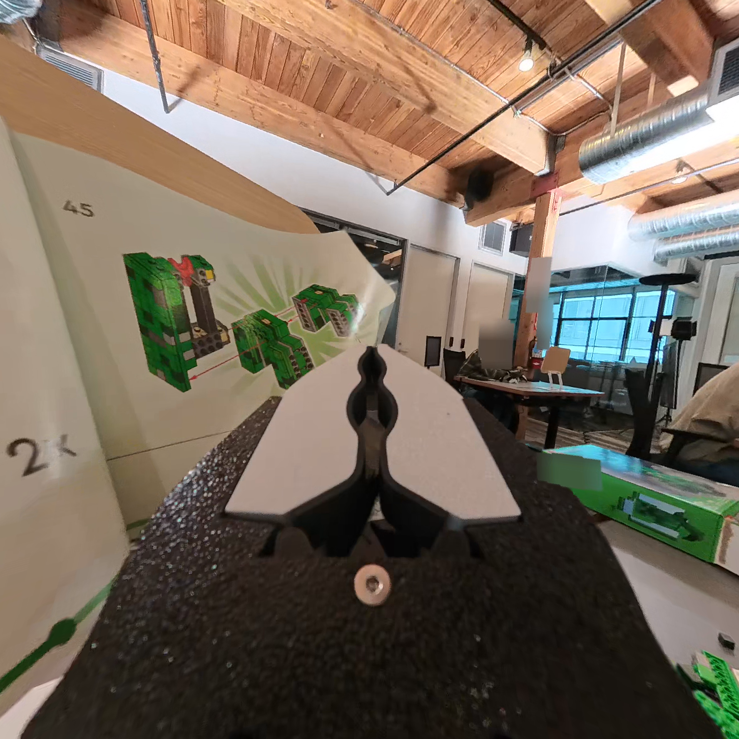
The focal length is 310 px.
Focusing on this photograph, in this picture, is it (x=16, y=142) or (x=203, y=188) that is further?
(x=203, y=188)

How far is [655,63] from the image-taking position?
2.129 metres

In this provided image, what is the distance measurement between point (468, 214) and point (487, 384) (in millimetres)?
3207

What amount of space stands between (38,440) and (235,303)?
0.123m

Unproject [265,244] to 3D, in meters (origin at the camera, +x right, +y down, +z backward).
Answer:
(-0.078, -0.093, -0.231)

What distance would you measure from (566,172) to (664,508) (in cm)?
406.8

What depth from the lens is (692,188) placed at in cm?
395.4

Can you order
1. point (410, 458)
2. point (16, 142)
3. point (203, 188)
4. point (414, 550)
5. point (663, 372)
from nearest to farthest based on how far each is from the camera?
point (410, 458), point (16, 142), point (203, 188), point (414, 550), point (663, 372)

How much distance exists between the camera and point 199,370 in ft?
0.537

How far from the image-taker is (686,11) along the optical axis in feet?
6.700

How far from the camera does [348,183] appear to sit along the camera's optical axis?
3.772 metres

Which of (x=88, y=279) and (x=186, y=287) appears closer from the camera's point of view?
(x=88, y=279)

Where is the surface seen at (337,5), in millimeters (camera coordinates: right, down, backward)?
(-232, -2629, -2240)

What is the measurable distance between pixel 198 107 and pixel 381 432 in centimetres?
395.5

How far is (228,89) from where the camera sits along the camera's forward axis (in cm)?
302.7

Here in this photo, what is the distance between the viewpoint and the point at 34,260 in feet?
0.365

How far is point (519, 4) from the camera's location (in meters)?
2.195

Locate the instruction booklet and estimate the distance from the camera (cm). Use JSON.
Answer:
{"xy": [224, 320], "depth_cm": 18.4}
